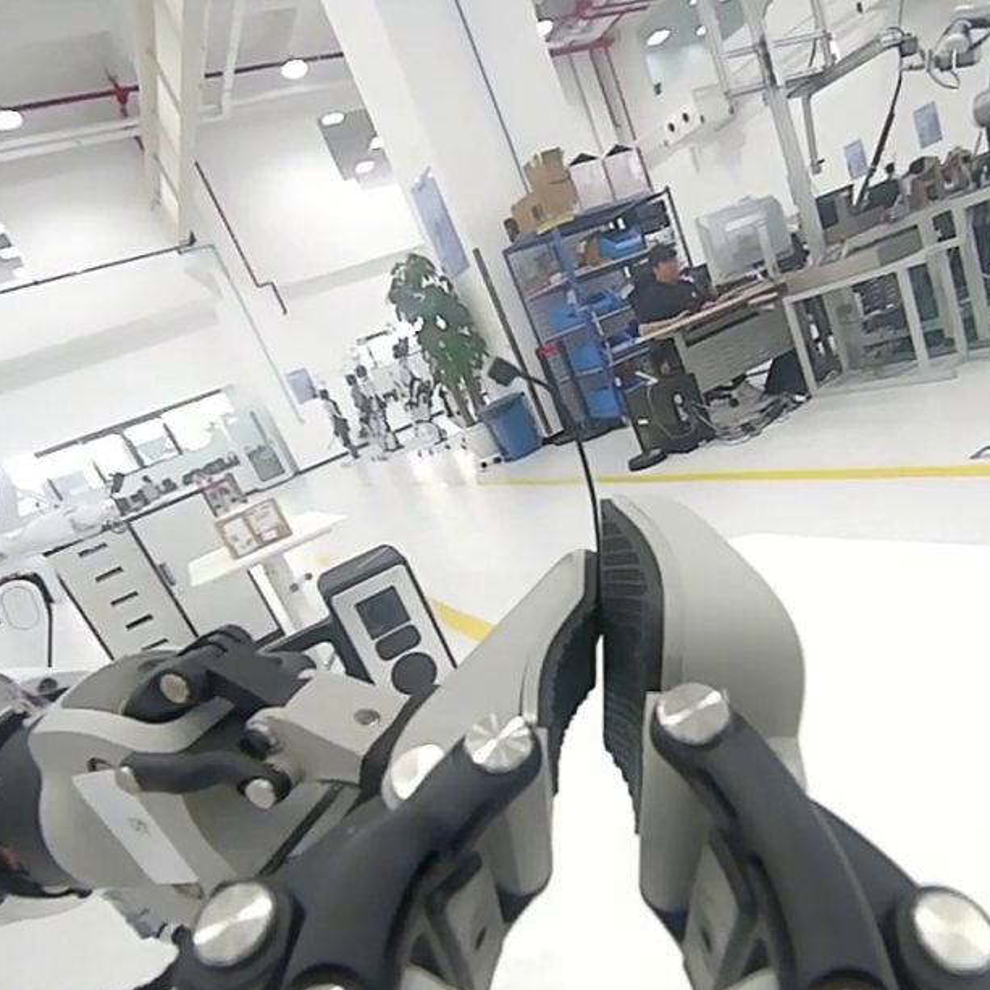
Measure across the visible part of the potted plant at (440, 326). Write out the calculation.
Actual size ≈ 118.4 cm
Edges: (401, 261), (482, 396)
Apparent size = √((482 - 401)² + (396 - 261)²) = 157 px
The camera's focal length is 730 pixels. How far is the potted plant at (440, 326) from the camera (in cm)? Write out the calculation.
Distance from the camera = focal length · actual size / apparent size = 730 · 118.4 / 157 = 550.5 cm
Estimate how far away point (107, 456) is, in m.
6.12
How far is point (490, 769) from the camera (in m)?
0.08
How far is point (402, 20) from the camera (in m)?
4.23
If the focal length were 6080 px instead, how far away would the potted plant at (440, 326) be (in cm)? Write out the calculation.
Distance from the camera = focal length · actual size / apparent size = 6080 · 118.4 / 157 = 4585.2 cm
